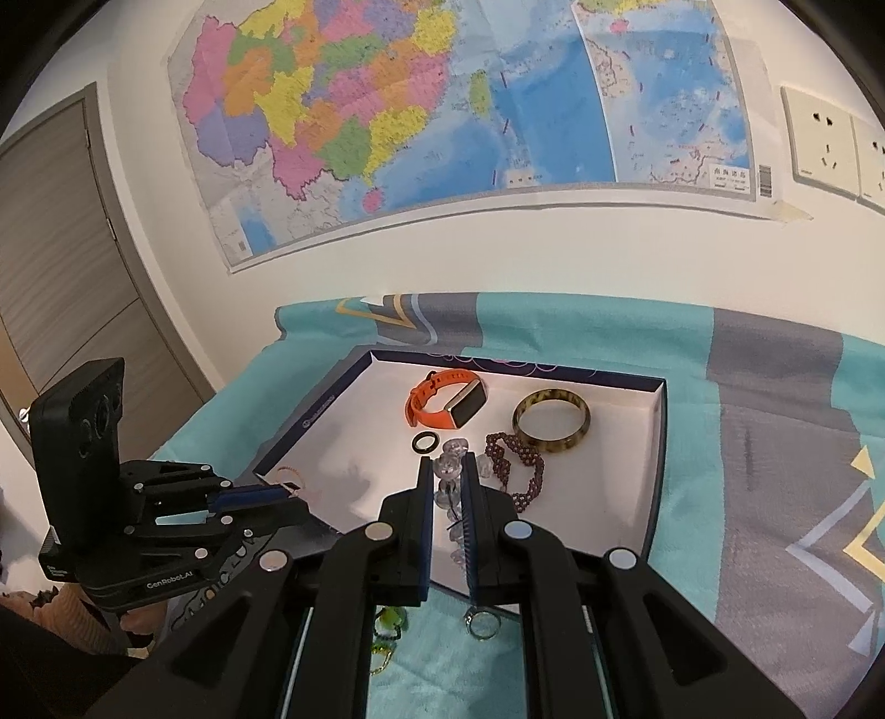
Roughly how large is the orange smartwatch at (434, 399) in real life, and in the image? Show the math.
Actual size ≈ 6.8 cm
Opposite edges: (408, 399), (485, 399)
Size in the image = 485 − 408 = 77 px
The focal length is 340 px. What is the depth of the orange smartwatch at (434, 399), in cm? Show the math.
Depth = focal length × actual size / size in the image = 340 × 6.8 / 77 = 30.0 cm
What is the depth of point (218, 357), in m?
1.106
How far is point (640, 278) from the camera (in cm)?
27.3
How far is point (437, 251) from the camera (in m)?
0.374
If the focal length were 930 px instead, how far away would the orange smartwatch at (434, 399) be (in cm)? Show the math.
Depth = focal length × actual size / size in the image = 930 × 6.8 / 77 = 82.1 cm
